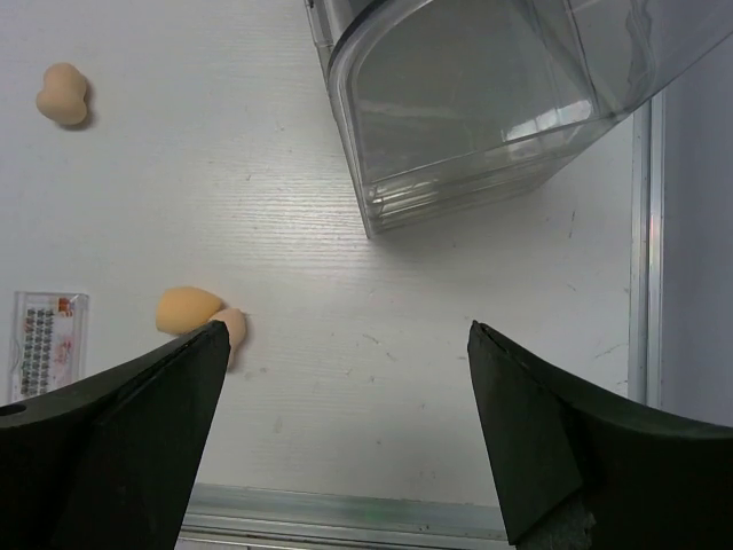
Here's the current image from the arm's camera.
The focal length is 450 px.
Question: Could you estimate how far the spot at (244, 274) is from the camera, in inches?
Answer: 16.4 inches.

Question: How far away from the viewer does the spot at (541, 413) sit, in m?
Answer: 0.089 meters.

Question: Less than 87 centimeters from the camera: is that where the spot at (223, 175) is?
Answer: Yep.

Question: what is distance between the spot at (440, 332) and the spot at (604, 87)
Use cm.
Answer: 23.4 centimeters.

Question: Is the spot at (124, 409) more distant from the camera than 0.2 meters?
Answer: Nope.

